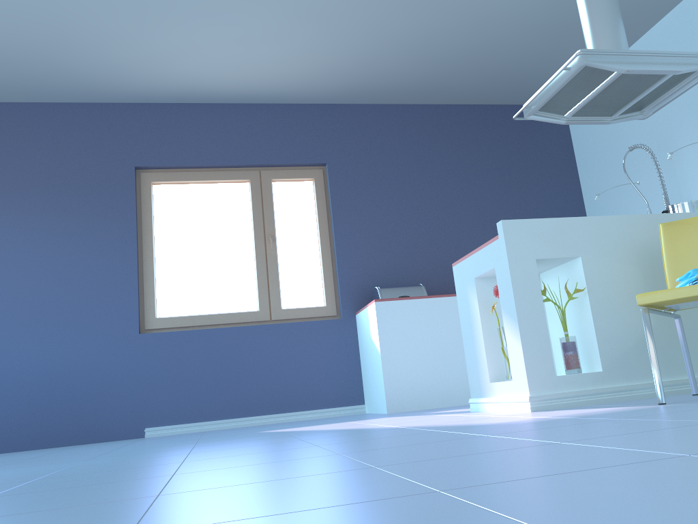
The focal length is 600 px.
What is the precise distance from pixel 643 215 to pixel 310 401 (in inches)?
103

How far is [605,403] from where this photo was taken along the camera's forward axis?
8.10ft

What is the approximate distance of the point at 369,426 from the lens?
2625 millimetres

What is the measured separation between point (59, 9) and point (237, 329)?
2329 mm

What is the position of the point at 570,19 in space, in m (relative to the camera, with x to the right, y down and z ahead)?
(1.53, -1.67, 4.16)

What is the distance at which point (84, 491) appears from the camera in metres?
1.23

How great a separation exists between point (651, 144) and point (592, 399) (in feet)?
8.93

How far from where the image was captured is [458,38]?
4.25m

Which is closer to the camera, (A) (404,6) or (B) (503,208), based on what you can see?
(A) (404,6)

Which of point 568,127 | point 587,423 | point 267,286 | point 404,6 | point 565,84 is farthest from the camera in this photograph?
point 568,127

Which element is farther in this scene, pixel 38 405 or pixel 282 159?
pixel 282 159

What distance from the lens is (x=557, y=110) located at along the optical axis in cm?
341

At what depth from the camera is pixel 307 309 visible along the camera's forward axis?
181 inches

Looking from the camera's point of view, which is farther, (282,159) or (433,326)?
(282,159)

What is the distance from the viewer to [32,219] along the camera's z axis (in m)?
4.31

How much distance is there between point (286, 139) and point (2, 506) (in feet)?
13.1

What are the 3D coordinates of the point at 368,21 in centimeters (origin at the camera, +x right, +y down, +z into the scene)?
(13, -157, 395)

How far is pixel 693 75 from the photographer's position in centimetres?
320

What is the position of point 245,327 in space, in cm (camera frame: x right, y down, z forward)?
(-76, 48, 444)

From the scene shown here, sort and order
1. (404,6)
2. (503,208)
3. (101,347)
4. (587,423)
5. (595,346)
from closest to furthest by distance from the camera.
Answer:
1. (587,423)
2. (595,346)
3. (404,6)
4. (101,347)
5. (503,208)

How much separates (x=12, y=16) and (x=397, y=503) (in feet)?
12.7

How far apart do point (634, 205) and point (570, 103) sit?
170 cm

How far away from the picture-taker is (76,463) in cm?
215
